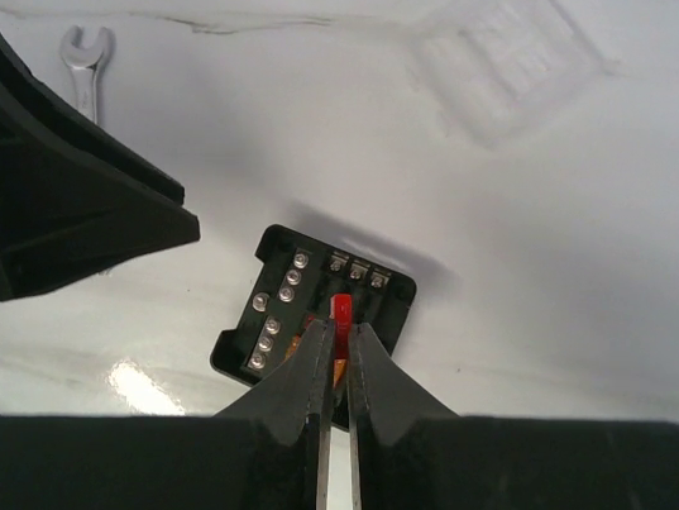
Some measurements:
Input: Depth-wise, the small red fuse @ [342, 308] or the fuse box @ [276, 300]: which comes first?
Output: small red fuse
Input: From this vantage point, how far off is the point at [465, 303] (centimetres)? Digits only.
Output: 27.7
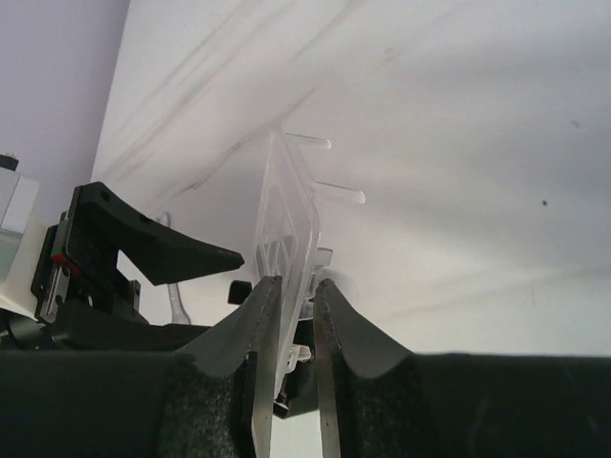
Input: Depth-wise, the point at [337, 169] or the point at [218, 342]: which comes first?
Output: point at [218, 342]
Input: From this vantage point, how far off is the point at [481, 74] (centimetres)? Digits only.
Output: 24.6
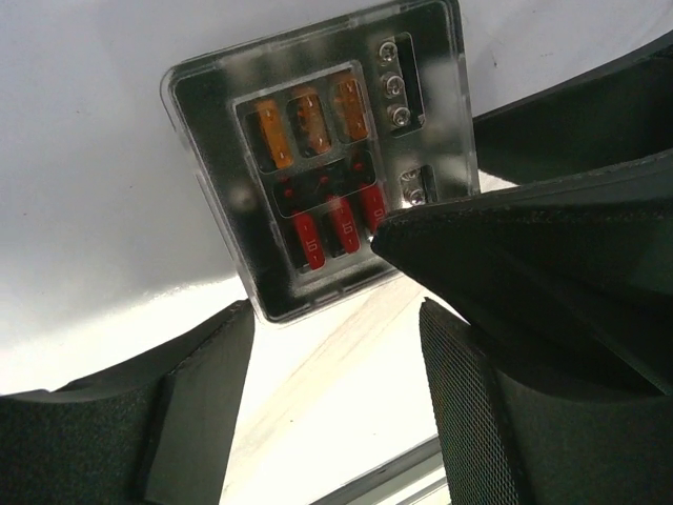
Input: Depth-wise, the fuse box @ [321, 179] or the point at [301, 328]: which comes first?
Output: fuse box @ [321, 179]
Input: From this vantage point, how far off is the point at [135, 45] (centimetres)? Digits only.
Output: 12.4
